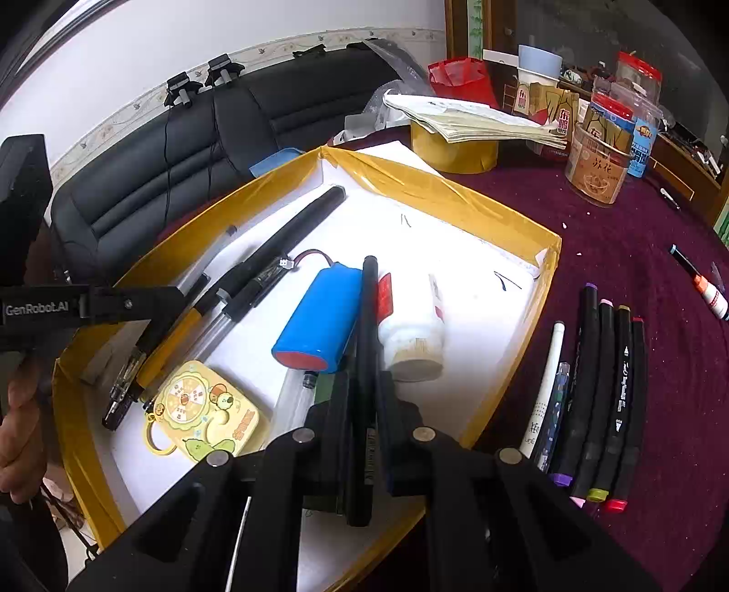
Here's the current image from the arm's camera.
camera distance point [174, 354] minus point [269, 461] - 0.089 metres
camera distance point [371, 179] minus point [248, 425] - 0.116 metres
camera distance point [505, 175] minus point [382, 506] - 0.163 metres
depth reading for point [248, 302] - 0.172 metres
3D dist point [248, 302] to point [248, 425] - 0.085 metres
